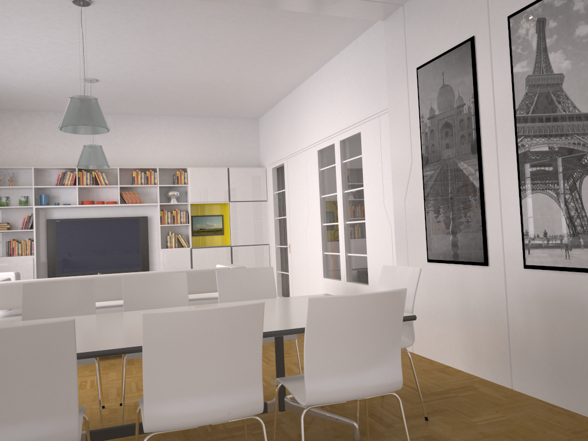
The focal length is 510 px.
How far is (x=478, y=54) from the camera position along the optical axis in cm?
391

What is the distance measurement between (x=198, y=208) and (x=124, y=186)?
142cm

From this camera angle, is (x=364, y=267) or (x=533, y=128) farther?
(x=364, y=267)

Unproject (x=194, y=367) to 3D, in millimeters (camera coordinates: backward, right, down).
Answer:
(-1977, -385, 613)

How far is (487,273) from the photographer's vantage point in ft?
12.7

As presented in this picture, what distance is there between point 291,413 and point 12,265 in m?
6.66

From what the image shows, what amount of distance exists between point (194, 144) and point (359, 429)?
7.51 metres

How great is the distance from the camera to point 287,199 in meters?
8.63

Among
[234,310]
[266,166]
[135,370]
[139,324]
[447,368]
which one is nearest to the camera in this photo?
[234,310]

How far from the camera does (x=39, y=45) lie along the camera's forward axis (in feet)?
19.4

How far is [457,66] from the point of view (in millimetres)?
4120

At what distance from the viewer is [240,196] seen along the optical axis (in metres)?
9.59

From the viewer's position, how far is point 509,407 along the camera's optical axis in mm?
3311

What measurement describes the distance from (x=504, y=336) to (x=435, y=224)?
1.12 m

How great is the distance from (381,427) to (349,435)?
0.75 ft

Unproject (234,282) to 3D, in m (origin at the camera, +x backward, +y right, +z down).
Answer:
(-4.06, -0.47, 0.58)

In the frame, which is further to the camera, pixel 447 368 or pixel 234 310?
pixel 447 368

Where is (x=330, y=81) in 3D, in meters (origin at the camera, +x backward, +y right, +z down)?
(-6.89, 0.49, -1.73)

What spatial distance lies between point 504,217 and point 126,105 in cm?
691

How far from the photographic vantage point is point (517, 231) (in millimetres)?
3581

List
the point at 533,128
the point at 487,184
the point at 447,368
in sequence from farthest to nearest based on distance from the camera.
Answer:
the point at 447,368
the point at 487,184
the point at 533,128

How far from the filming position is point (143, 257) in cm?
913
